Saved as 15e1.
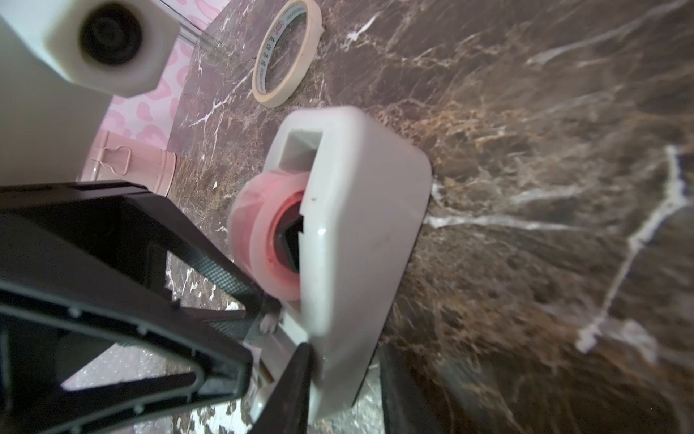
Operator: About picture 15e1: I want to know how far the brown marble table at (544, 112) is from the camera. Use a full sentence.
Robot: The brown marble table at (544, 112) lies at roughly 0.083 meters from the camera.
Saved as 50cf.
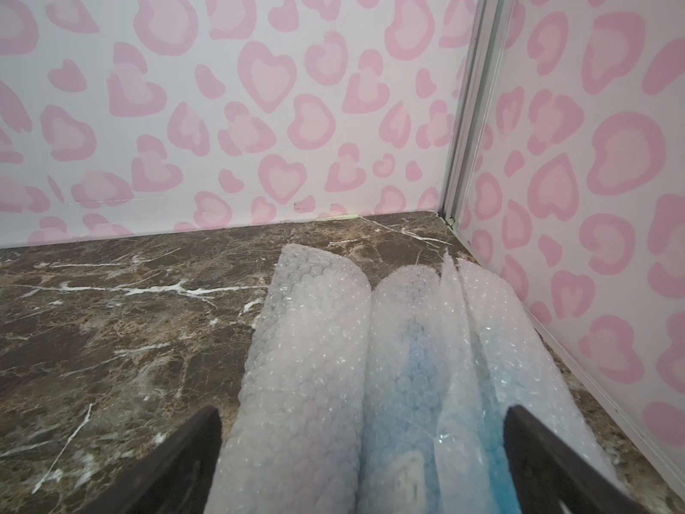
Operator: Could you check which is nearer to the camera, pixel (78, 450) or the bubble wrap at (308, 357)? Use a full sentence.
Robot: In this photo, of pixel (78, 450) and the bubble wrap at (308, 357), the one closer to the camera is the bubble wrap at (308, 357).
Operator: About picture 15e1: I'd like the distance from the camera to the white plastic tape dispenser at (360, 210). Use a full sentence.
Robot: The white plastic tape dispenser at (360, 210) sits 0.081 meters from the camera.
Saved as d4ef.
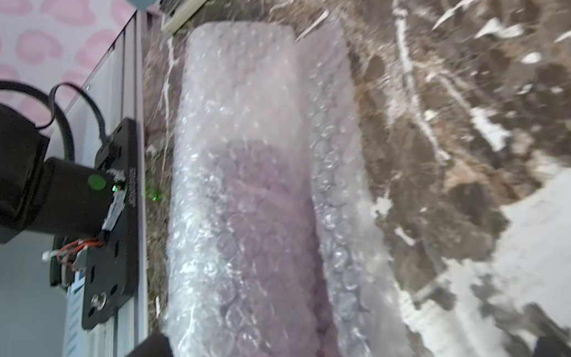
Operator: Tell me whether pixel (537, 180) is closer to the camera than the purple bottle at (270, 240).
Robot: yes
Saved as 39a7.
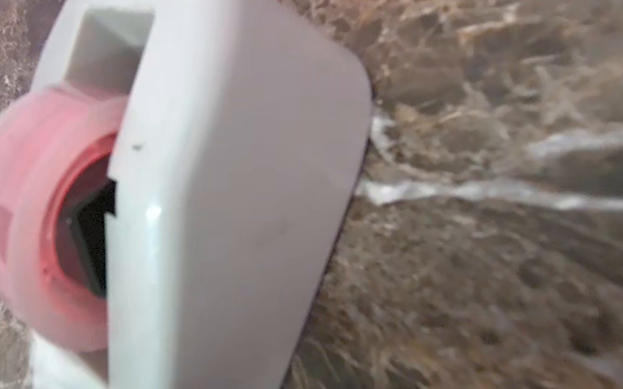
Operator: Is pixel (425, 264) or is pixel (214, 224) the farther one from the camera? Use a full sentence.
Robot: Depth comparison of pixel (425, 264) and pixel (214, 224): the farther is pixel (425, 264).
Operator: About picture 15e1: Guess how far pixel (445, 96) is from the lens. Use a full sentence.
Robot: From where the picture was taken, pixel (445, 96) is about 0.109 meters away.
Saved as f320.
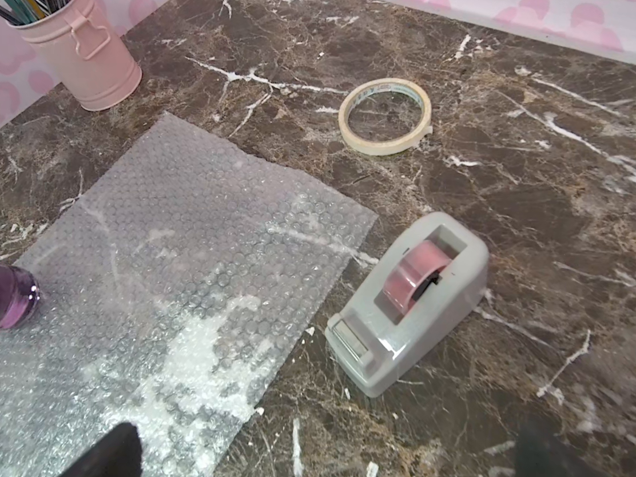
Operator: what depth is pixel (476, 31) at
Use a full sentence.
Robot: The picture puts pixel (476, 31) at a depth of 0.418 meters.
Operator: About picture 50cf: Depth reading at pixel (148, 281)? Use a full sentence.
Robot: The estimated depth of pixel (148, 281) from the camera is 0.357 meters.
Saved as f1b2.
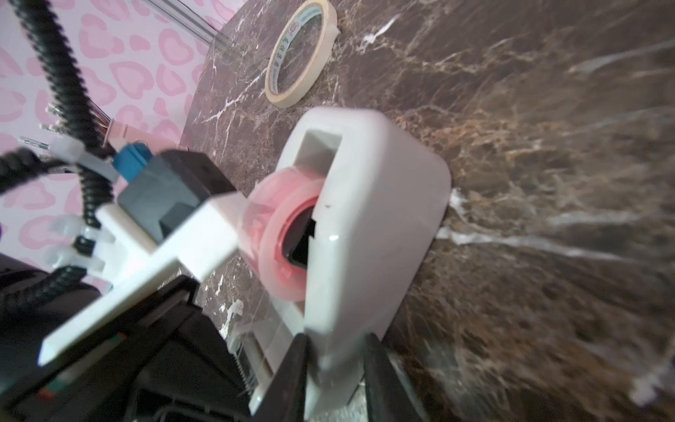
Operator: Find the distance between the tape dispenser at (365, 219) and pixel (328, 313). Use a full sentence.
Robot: The tape dispenser at (365, 219) and pixel (328, 313) are 0.033 meters apart.
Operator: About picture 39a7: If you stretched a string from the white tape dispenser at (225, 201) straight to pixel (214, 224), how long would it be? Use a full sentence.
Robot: The white tape dispenser at (225, 201) and pixel (214, 224) are 0.004 meters apart.
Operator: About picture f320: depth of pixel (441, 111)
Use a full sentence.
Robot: Pixel (441, 111) sits 0.373 meters from the camera.
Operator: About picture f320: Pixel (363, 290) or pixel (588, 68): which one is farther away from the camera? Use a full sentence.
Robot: Between pixel (363, 290) and pixel (588, 68), the more distant from the lens is pixel (588, 68).
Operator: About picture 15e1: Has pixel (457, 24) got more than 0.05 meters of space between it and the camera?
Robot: yes
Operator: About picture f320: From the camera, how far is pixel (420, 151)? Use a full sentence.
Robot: Along the camera's viewing axis, pixel (420, 151) is 0.356 meters out.
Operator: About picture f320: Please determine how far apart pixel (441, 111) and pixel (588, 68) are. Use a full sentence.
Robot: Measured point to point, pixel (441, 111) and pixel (588, 68) are 0.142 meters apart.
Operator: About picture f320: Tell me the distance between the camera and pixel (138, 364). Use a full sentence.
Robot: From where the picture was taken, pixel (138, 364) is about 0.314 meters away.
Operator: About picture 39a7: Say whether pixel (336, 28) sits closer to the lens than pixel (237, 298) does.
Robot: no
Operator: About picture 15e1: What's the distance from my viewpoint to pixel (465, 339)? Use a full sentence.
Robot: The picture puts pixel (465, 339) at a depth of 0.087 meters.
